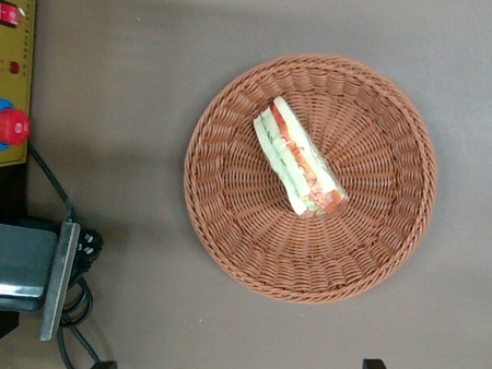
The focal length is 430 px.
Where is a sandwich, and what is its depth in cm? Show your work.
Pixel: (299, 155)
Edges: (276, 173), (315, 147)
Size in pixels = √((315 − 276)² + (173 − 147)²) = 47 px
Actual size ≈ 4.9 cm
Distance = focal length × actual size / size in pixels = 430 × 4.9 / 47 = 44.8 cm
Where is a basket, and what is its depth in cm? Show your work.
Pixel: (385, 233)
Edges: (184, 179), (435, 179)
Size in pixels = 435 − 184 = 251 px
Actual size ≈ 29.1 cm
Distance = focal length × actual size / size in pixels = 430 × 29.1 / 251 = 49.9 cm
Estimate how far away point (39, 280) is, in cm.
51.2
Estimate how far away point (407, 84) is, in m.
0.529
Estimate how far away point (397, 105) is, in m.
0.472
